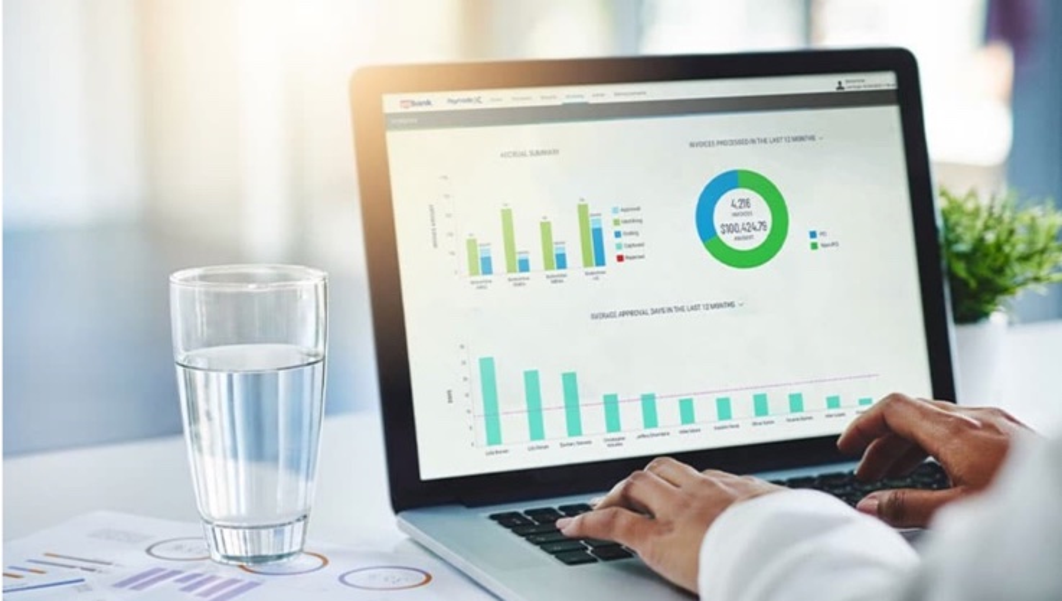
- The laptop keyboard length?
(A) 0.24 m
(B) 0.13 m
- (A)
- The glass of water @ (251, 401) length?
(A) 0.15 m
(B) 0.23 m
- (A)
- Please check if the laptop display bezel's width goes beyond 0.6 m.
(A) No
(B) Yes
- (A)
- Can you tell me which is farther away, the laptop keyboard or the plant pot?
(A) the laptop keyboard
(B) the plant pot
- (B)
